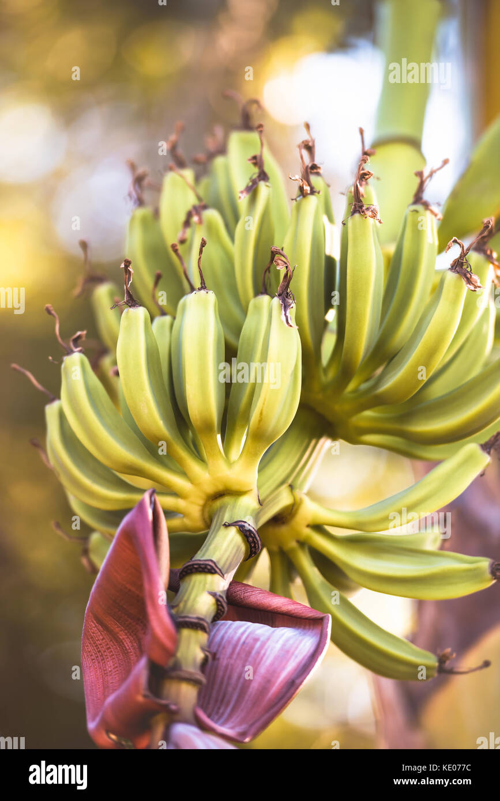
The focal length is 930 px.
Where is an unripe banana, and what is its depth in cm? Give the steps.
Pixel: (308, 276)
Edges: (305, 196), (312, 379)
Size in pixels = √((312 − 305)² + (379 − 196)²) = 183 px
True size ≈ 13.2 cm
Distance from the camera = focal length × true size / size in pixels = 930 × 13.2 / 183 = 67.1 cm
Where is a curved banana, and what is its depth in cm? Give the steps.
Pixel: (200, 370)
Edges: (202, 240), (210, 466)
Size in pixels = √((210 − 202)² + (466 − 240)²) = 226 px
True size ≈ 15.0 cm
Distance from the camera = focal length × true size / size in pixels = 930 × 15.0 / 226 = 61.7 cm
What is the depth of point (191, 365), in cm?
60.8
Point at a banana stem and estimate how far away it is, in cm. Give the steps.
Pixel: (203, 605)
Edges: (154, 747), (239, 497)
Size in pixels = √((239 − 154)² + (747 − 497)²) = 264 px
True size ≈ 15.9 cm
Distance from the camera = focal length × true size / size in pixels = 930 × 15.9 / 264 = 56.0 cm
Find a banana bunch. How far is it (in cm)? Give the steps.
Pixel: (175, 409)
Edges: (67, 493), (293, 318)
Size in pixels = √((293 − 67)² + (493 − 318)²) = 286 px
True size ≈ 19.2 cm
Distance from the camera = focal length × true size / size in pixels = 930 × 19.2 / 286 = 62.4 cm
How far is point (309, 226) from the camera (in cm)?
67.0
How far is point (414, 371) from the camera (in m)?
0.65
